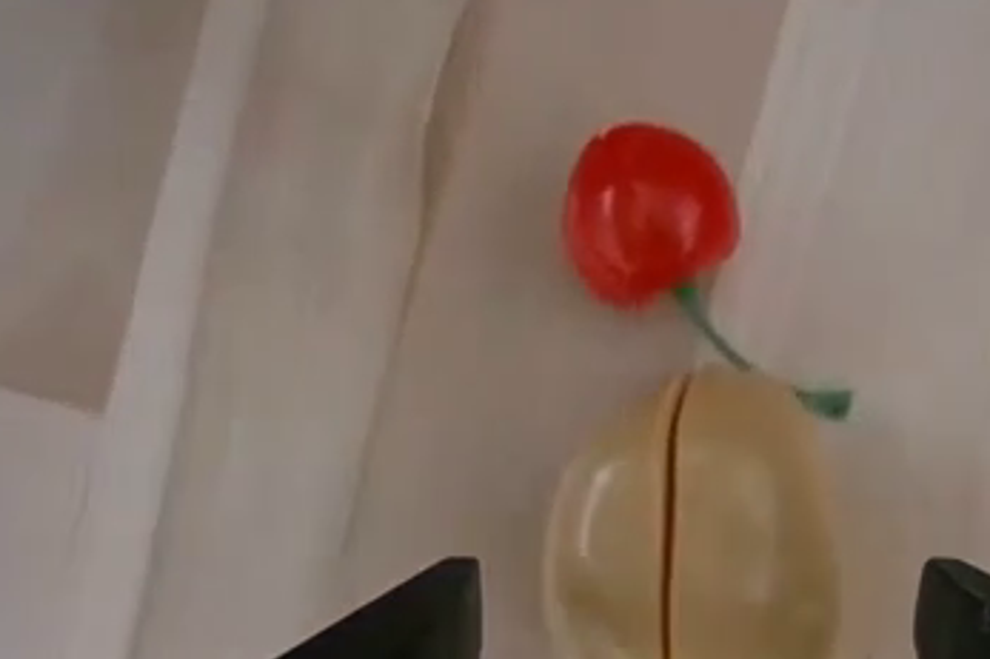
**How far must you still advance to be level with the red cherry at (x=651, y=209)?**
1.4in.

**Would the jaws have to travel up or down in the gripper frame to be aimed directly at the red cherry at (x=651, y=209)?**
Up.

